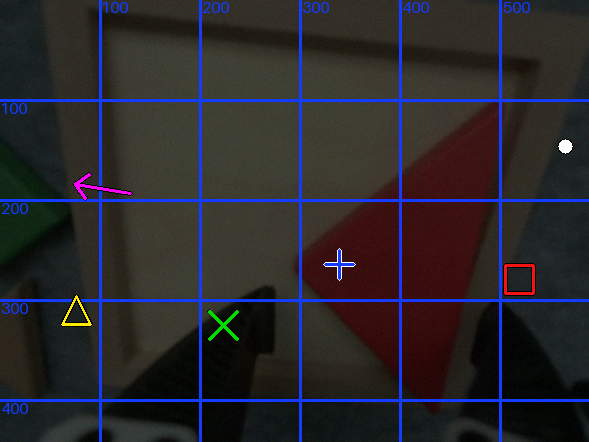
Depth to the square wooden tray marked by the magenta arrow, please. Roughly 4.3 inches.
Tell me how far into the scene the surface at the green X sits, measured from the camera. Roughly 4.0 inches.
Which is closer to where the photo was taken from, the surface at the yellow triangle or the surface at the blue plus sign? The surface at the blue plus sign.
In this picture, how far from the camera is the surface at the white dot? Roughly 4.4 inches.
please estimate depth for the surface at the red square Roughly 5.1 inches.
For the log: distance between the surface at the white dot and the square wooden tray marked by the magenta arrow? Roughly 5.1 inches.
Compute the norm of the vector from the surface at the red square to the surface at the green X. Roughly 3.6 inches.
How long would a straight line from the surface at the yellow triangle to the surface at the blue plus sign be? Roughly 3.5 inches.
